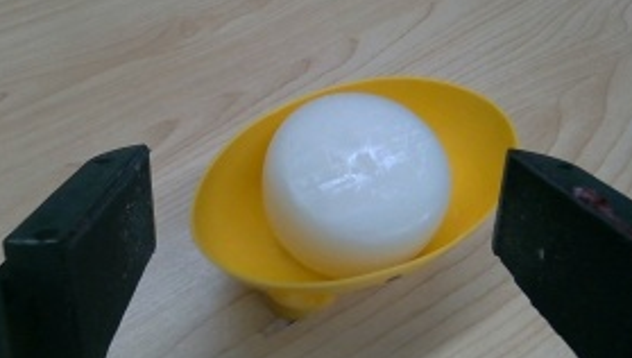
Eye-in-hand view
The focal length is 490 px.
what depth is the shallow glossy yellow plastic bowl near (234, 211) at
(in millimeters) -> 179 mm
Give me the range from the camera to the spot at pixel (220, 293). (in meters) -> 0.204 m
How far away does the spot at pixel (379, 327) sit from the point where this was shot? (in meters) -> 0.205 m
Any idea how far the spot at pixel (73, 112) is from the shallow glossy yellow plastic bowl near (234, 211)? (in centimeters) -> 12.3 cm
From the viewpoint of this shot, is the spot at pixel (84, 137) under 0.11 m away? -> no
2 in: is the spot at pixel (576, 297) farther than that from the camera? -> yes
